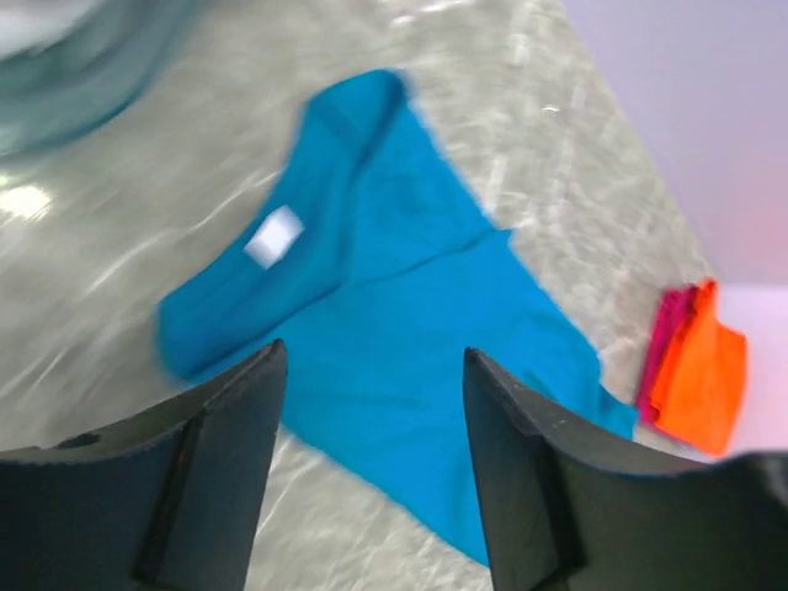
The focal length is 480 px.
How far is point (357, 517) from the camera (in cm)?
34.5
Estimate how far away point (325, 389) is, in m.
0.312
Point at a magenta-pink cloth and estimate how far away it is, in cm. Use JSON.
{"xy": [677, 301], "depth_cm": 65.9}
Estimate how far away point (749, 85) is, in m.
0.467
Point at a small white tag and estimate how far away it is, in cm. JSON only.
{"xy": [280, 228], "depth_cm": 28.2}
